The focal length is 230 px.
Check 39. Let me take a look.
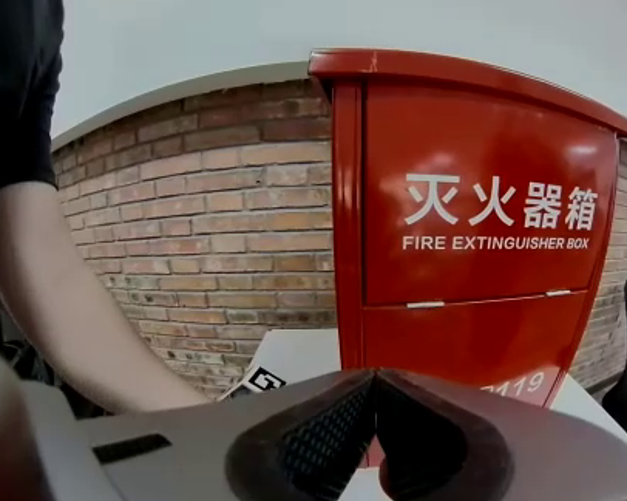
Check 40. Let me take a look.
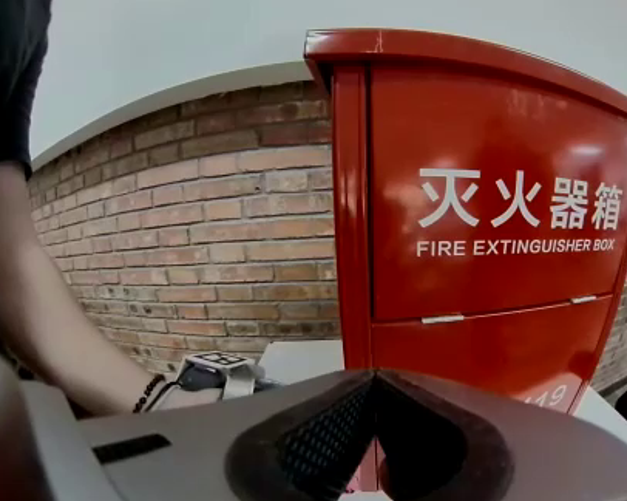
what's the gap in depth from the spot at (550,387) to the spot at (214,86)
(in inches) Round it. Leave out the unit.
12
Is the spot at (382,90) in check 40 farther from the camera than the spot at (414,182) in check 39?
no
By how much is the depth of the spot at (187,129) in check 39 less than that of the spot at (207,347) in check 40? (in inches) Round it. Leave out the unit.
5
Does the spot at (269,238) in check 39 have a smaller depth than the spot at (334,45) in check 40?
no
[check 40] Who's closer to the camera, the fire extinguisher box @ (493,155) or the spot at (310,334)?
fire extinguisher box @ (493,155)
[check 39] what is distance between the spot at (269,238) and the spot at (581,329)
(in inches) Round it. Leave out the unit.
27
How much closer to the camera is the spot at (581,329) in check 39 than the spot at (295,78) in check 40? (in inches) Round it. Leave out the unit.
12
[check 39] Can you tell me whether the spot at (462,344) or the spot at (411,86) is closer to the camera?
spot at (411,86)
